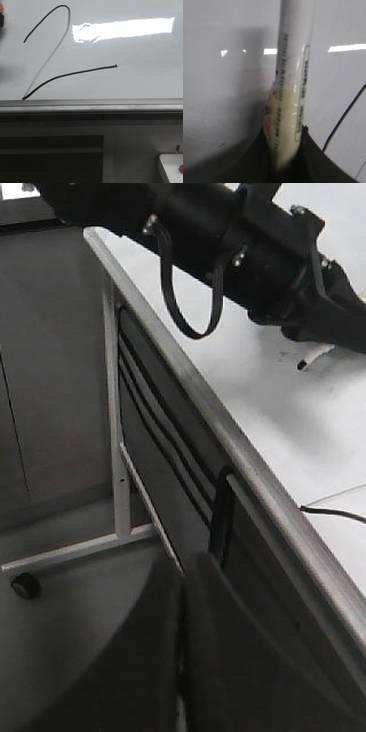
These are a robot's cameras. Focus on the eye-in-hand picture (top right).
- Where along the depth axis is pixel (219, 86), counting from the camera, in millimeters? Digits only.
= 108
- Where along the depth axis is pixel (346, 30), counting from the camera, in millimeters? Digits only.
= 125
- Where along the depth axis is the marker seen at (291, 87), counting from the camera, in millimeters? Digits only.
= 78
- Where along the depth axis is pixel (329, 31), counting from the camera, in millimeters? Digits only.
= 121
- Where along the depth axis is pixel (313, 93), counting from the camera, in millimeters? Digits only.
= 131
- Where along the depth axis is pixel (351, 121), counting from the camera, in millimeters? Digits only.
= 150
